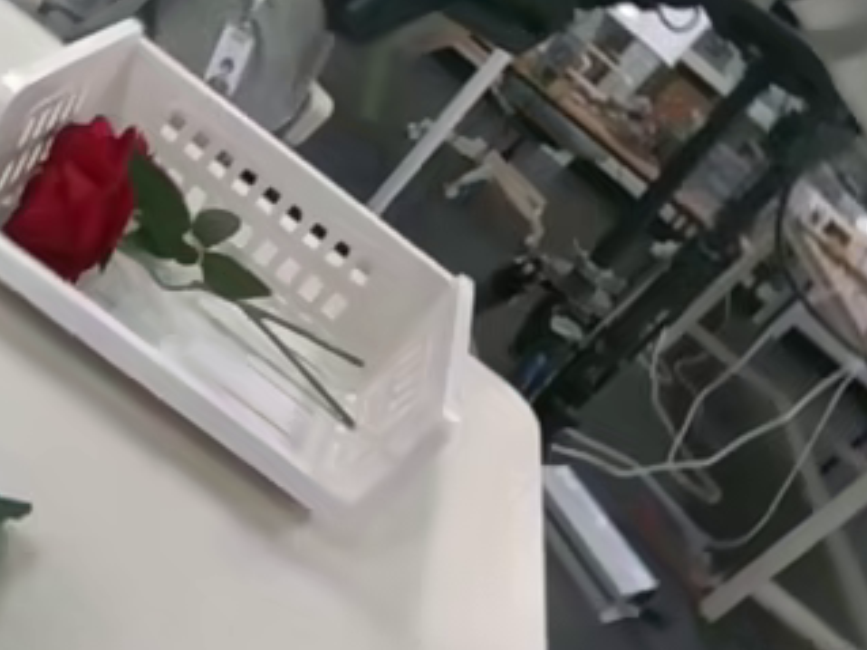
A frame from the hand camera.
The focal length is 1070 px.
> Width of the red rose at (85,197) please. Roughly is fine. Tell me briefly.
7 cm wide.
> Where along the depth axis is the red rose at (85,197), counting from the camera? Roughly is fine. Tell me briefly.
71 cm from the camera.
